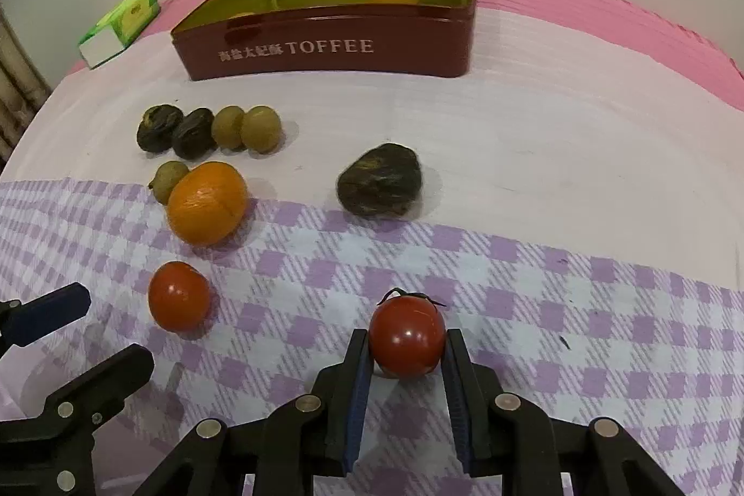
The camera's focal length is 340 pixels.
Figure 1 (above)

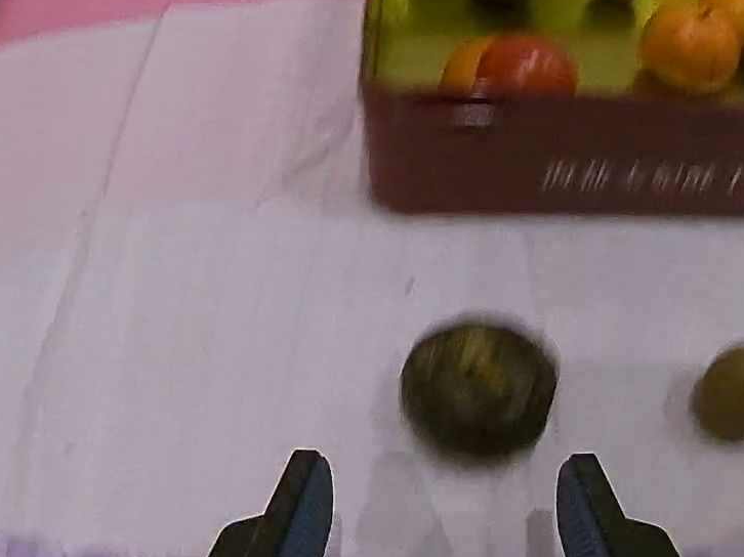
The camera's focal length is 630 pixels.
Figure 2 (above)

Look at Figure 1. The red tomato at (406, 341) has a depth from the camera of 11 cm.
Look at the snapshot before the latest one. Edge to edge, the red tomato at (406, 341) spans 3 cm.
